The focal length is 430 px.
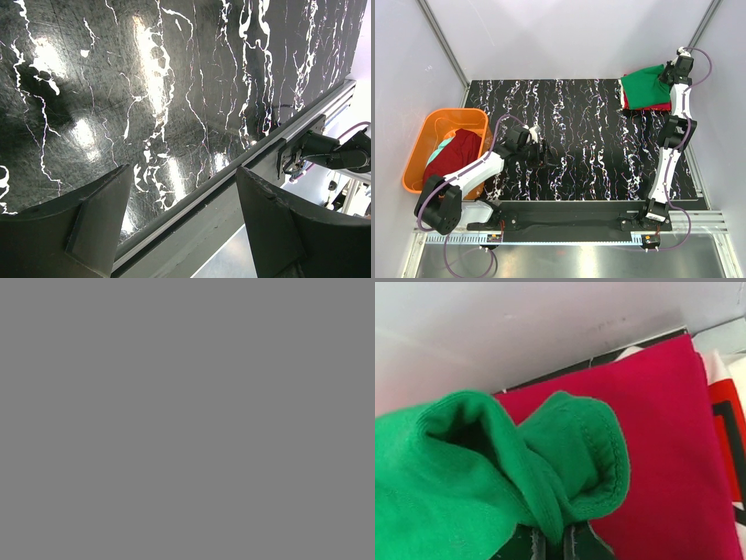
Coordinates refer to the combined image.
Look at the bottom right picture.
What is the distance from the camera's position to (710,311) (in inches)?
10.23

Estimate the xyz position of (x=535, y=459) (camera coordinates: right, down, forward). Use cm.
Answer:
(-0.7, 1.1, 12.1)

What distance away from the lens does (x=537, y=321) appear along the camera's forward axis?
0.747 feet

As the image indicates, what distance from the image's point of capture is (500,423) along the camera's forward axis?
0.401 ft

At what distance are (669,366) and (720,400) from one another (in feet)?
0.106

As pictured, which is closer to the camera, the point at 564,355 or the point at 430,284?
the point at 430,284

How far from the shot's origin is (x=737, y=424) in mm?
223

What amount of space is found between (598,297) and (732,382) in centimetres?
8.4

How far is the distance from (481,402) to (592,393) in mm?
120

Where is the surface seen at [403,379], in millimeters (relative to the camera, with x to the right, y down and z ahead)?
(-90, -23, 247)

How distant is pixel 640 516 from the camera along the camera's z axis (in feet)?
0.700

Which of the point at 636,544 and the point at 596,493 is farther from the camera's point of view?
the point at 636,544

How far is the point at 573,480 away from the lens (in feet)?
0.419

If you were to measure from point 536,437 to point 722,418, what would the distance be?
0.438 ft

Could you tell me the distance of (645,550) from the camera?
0.208m

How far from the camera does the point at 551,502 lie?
11.7 cm

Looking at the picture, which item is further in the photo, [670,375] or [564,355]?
[564,355]
